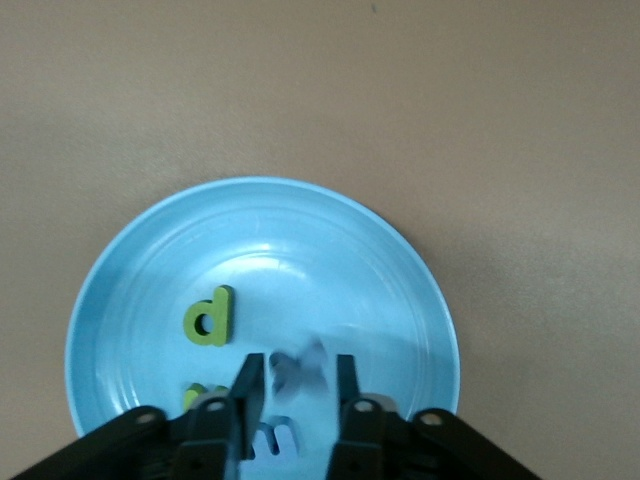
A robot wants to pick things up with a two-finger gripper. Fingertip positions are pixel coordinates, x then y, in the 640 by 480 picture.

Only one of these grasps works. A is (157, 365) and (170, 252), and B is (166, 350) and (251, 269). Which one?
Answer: B

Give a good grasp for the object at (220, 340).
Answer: [[168, 311], [252, 314]]

